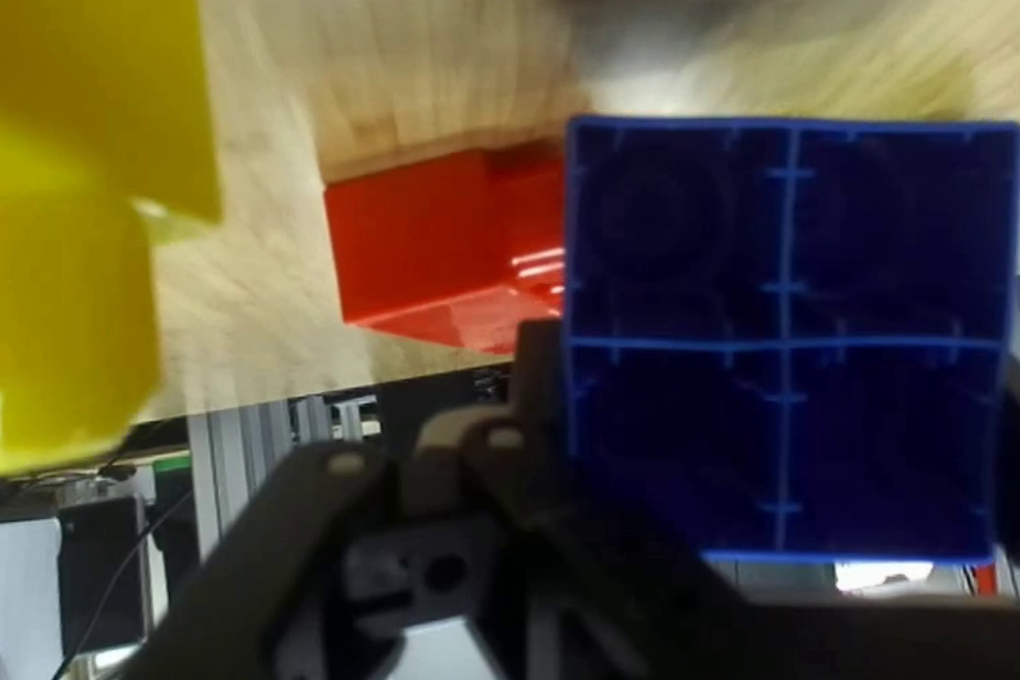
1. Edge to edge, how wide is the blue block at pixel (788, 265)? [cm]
Around 5.8 centimeters
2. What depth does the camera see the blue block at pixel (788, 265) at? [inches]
Around 5.3 inches
